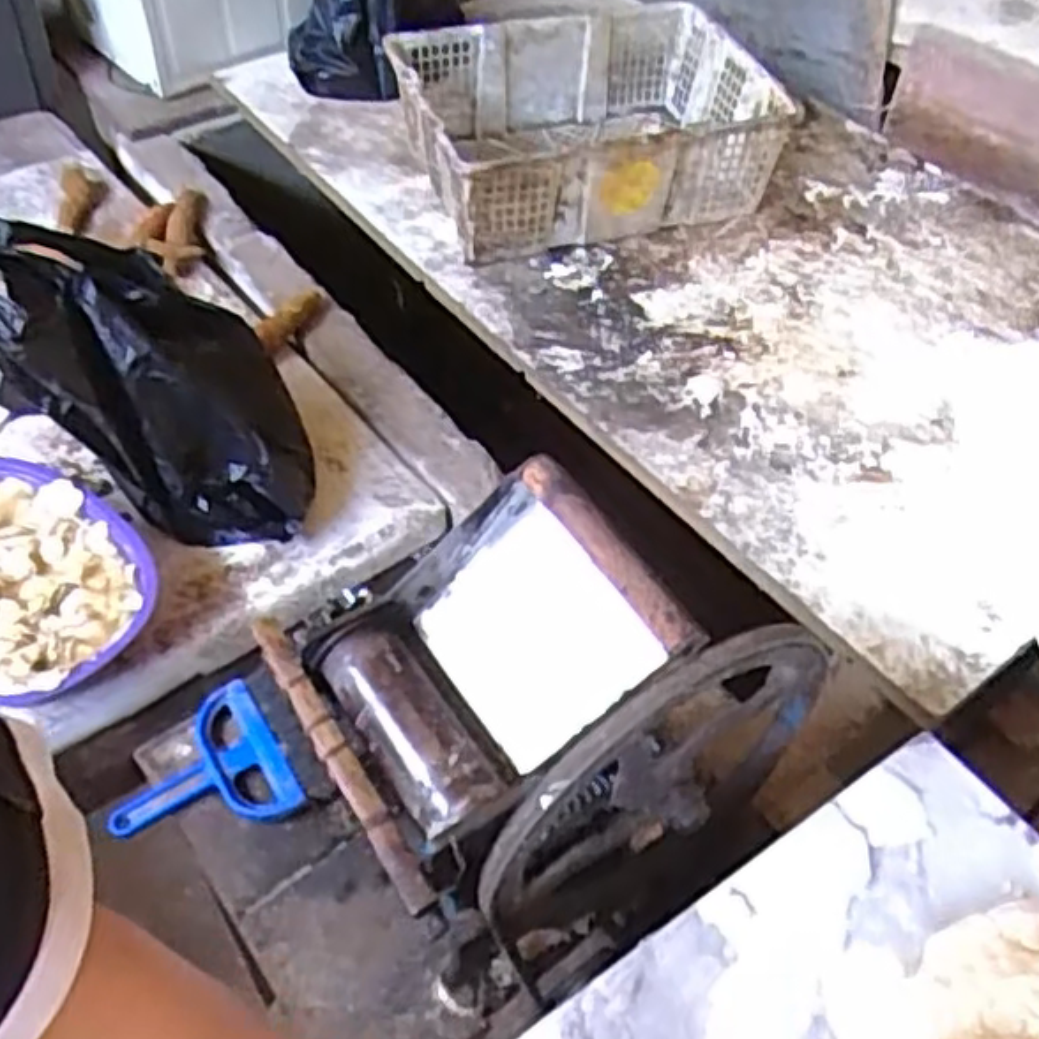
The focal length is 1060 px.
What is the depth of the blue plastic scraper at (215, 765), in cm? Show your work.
Edge pixels: (108, 835), (279, 739)
Actual size ≈ 16.1 cm
Size in the image = sqrt((279 - 108)^2 + (835 - 739)^2) = 196 px
Distance from the camera = focal length * actual size / size in the image = 1060 * 16.1 / 196 = 87.1 cm
